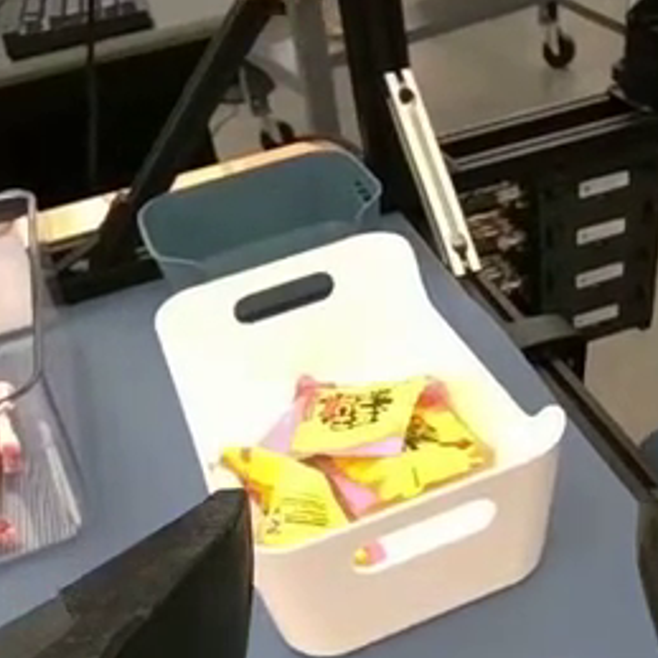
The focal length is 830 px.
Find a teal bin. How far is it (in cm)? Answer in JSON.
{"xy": [255, 214], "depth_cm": 58.9}
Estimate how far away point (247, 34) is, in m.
0.535
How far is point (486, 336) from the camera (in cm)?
49.2
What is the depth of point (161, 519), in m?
0.421
